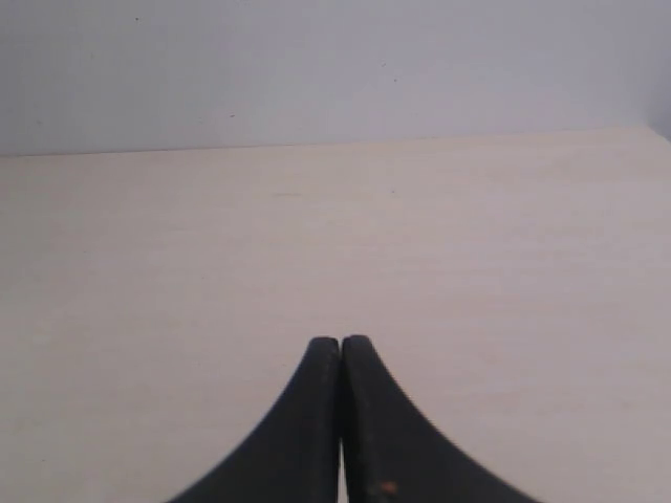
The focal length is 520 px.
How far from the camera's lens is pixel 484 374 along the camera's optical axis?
345 mm

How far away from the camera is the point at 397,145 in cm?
67.4

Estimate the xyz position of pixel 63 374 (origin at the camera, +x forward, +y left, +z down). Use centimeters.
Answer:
(36.4, 18.9, 9.9)

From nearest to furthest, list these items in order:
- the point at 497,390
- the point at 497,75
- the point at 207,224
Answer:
the point at 497,390, the point at 207,224, the point at 497,75

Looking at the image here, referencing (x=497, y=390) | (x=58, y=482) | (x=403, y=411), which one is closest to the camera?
(x=403, y=411)

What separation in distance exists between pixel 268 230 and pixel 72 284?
0.179 metres

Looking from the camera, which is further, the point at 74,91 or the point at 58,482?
the point at 74,91

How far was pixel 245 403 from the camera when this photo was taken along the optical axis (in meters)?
0.335

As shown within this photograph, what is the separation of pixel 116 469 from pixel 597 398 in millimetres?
292

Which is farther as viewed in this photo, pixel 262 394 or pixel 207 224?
pixel 207 224

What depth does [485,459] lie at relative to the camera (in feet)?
0.968

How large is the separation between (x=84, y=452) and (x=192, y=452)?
0.214 ft

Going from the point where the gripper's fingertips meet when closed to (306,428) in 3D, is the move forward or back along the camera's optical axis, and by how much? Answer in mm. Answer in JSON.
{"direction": "back", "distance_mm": 41}

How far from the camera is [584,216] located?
1.662 ft

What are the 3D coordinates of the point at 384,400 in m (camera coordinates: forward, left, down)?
(0.087, -0.008, 0.028)

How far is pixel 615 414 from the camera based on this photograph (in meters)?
0.316

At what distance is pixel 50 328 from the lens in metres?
0.404

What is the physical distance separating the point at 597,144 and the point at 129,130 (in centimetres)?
59.2

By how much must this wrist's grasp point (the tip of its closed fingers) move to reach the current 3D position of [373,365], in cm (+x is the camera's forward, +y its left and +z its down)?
(-1.9, -0.6, -0.8)

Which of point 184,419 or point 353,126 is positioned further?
point 353,126

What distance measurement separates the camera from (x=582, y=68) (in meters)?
0.632

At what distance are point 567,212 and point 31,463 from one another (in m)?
0.483

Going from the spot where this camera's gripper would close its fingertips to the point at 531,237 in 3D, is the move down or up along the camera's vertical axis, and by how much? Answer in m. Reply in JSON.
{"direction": "up", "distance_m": 0.029}

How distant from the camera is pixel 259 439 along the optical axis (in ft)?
0.251

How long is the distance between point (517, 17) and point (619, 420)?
45.7 centimetres

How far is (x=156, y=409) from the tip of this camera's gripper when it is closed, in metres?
0.257

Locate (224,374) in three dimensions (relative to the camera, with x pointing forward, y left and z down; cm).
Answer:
(35.7, 7.5, 9.8)
